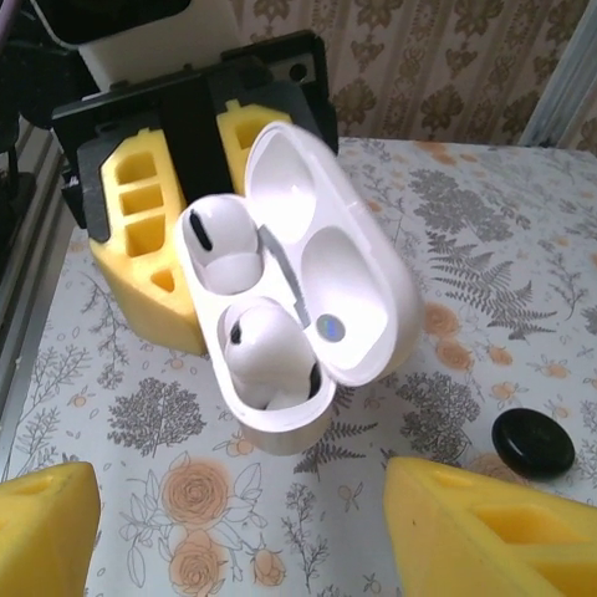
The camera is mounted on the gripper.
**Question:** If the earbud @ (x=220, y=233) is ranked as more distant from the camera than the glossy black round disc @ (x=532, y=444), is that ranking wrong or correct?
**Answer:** Wrong

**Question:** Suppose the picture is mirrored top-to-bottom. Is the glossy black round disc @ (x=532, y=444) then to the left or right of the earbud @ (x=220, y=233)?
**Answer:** Right

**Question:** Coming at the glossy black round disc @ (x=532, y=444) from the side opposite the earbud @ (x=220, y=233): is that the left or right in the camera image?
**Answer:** Right

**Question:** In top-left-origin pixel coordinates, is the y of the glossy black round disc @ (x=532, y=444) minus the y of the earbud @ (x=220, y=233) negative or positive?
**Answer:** Positive

